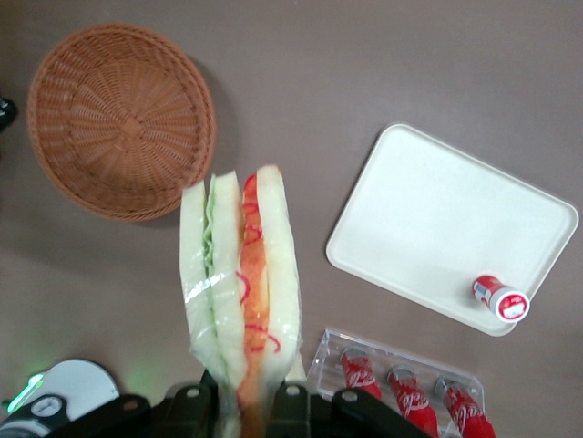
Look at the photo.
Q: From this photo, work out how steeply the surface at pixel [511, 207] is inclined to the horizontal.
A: 1°
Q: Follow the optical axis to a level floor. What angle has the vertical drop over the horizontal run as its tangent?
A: 80°
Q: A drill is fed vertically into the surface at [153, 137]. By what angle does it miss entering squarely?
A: 1°
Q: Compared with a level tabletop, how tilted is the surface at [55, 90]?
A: 57°
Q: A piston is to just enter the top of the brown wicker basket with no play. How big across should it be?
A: 10.7 inches
